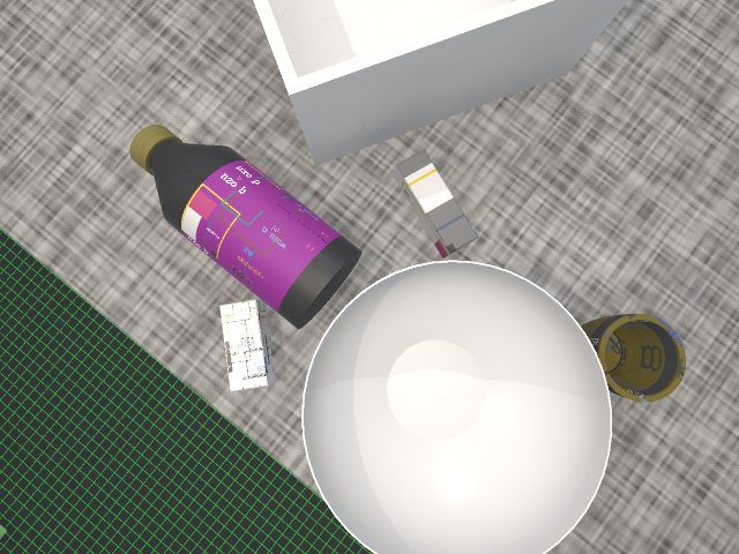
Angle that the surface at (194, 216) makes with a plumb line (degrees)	60
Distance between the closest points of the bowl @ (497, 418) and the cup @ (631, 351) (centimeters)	1
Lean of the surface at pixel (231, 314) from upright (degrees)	90
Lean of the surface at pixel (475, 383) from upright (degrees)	90
